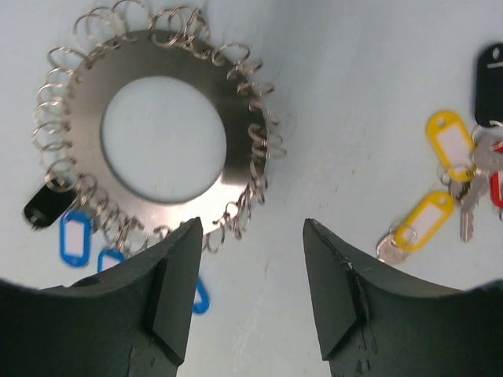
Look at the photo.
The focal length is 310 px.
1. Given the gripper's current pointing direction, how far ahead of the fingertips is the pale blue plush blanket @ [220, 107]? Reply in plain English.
I can't see the pale blue plush blanket here.
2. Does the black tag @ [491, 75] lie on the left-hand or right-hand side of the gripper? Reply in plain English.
The black tag @ [491, 75] lies to the gripper's right.
